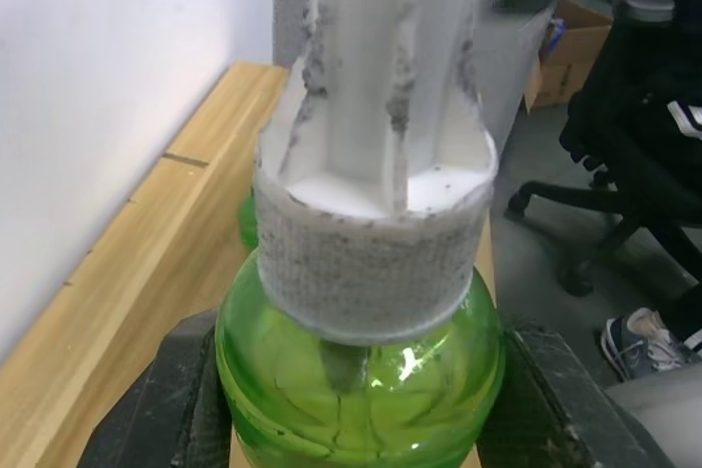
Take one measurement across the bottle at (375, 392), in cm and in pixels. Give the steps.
Actual size: about 3.8 cm
Edges: (219, 376), (493, 405)
Size in pixels = sqrt((493 - 219)^2 + (405 - 376)^2) = 276 px
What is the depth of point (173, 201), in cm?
42.8
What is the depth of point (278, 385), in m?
0.066
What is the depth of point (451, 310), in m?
0.061
